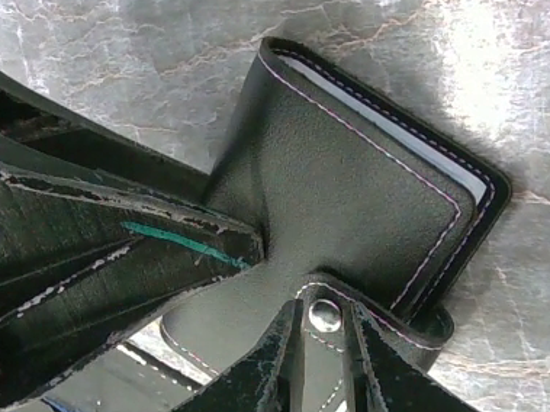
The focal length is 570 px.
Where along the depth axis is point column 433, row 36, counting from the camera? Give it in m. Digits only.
0.140

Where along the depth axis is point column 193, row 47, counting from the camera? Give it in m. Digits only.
0.188

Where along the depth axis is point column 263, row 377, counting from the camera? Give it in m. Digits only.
0.094

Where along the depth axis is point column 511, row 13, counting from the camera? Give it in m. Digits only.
0.127

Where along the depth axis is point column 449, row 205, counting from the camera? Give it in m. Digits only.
0.129

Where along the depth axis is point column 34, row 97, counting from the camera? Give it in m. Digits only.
0.159

